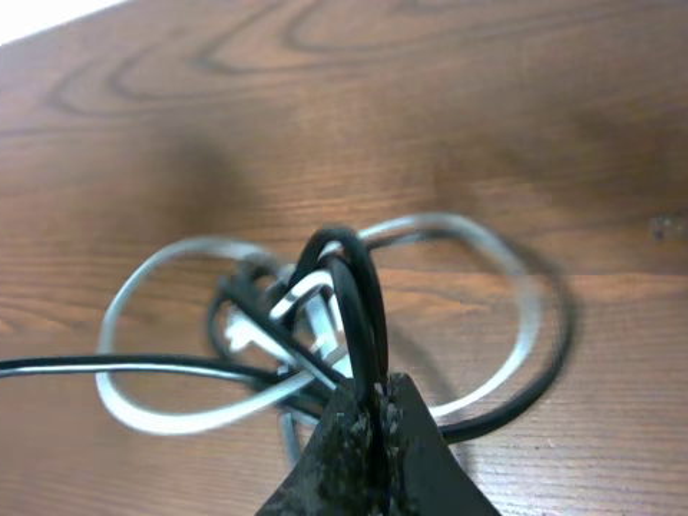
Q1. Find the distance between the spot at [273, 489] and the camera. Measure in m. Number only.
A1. 0.327

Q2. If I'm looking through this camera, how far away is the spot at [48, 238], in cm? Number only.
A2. 47.1

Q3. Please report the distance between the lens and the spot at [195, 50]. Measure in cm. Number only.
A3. 44.6

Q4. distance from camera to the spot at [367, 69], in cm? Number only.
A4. 36.9

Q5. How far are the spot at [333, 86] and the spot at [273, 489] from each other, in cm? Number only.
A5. 30.8

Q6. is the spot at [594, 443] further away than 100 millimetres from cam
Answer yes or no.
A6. yes

